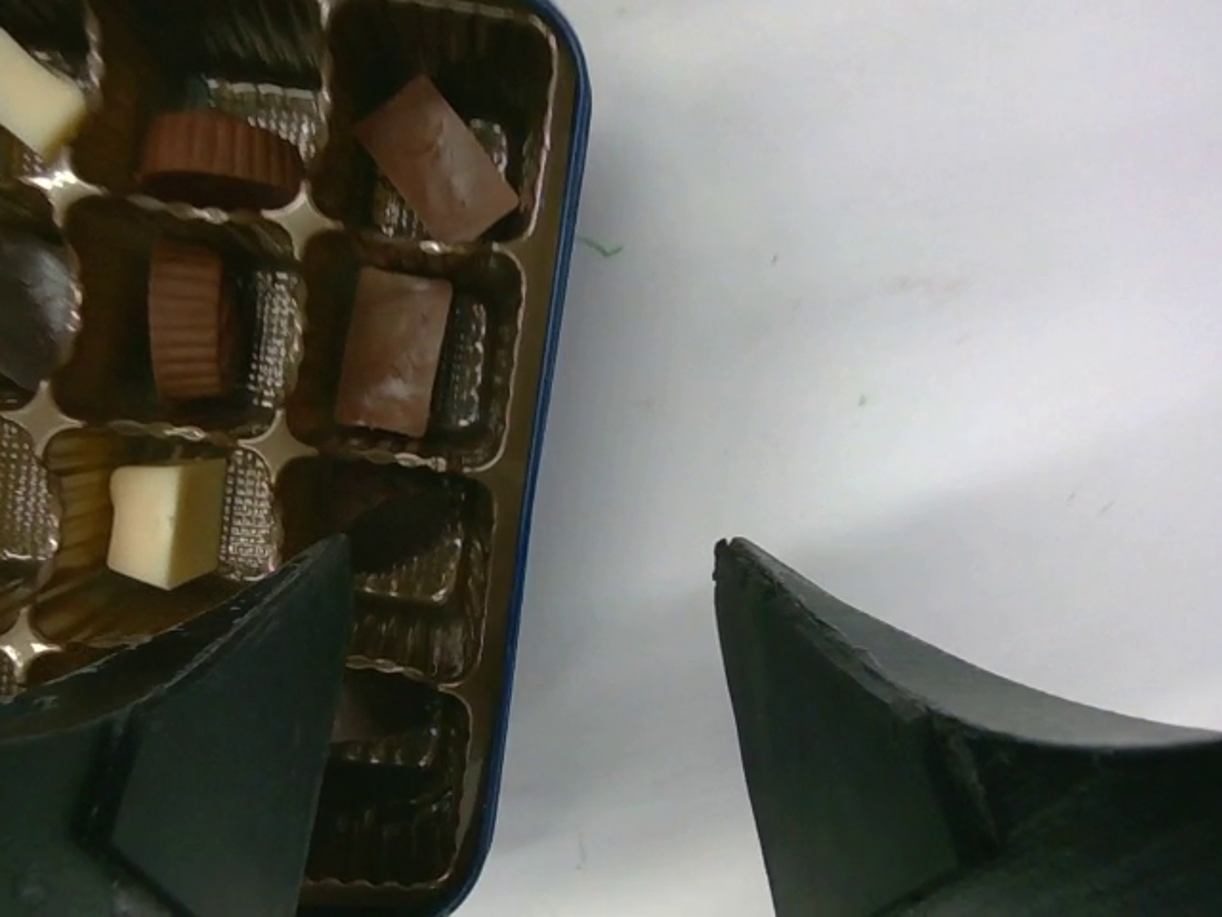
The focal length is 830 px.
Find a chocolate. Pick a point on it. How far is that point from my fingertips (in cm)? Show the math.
Where the fingertips would meet: at (531, 554), depth ≈ 15.0 cm
Chocolate: at (428, 153), depth ≈ 17.5 cm
Forward = object depth - fingertip depth = 17.5 - 15.0 = 2.5 cm
Right of the fingertips ≈ -2.2 cm
Down from the fingertips ≈ -8.2 cm
Distance = sqrt(forward^2 + right^2 + down^2) = sqrt(2.5^2 + (-2.2)^2 + (-8.2)^2) = 8.9 cm
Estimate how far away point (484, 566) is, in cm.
17.0
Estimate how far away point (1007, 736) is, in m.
0.061
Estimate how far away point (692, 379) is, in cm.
21.5
